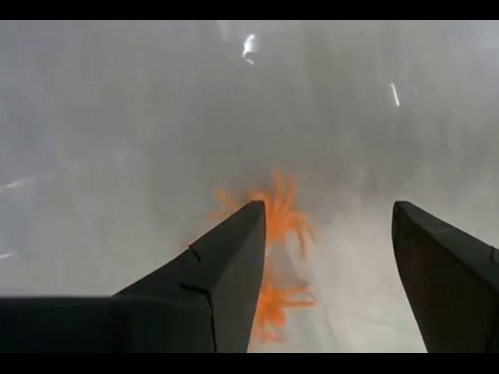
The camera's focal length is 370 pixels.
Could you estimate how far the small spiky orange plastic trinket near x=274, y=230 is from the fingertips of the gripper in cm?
2.5

